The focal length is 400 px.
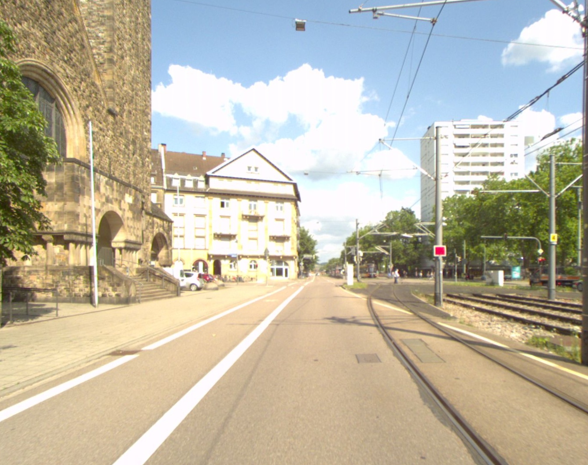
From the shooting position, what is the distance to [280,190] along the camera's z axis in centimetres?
7614

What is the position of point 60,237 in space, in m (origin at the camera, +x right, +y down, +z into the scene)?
(-11.09, 0.34, 19.72)

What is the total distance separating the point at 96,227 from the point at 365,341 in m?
17.3

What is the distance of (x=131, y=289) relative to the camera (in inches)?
753

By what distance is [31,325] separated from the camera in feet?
40.5

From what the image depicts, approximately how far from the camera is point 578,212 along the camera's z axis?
631 cm

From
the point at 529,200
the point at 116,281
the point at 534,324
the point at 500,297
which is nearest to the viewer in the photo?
the point at 534,324

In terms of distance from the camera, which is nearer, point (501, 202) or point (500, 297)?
point (500, 297)

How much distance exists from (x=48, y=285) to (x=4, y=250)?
32.3ft

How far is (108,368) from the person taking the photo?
724 cm

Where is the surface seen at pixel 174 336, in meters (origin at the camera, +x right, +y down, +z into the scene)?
(-3.23, 2.83, 10.76)

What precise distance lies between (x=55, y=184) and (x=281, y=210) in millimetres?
57103

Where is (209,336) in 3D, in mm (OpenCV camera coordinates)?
(-2235, 2799, 10605)

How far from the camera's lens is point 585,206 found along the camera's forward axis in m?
6.20

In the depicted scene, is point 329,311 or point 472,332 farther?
point 329,311

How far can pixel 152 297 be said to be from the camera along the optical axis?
72.3 feet

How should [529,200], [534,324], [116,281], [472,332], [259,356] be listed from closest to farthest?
[259,356] → [472,332] → [534,324] → [116,281] → [529,200]

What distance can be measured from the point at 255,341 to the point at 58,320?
26.7ft

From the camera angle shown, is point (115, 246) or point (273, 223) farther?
point (273, 223)

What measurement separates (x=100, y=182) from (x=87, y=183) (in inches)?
47.7

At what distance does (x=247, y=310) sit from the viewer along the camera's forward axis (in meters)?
17.3

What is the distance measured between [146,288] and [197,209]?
4758 cm

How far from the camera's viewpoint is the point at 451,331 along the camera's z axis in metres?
10.0
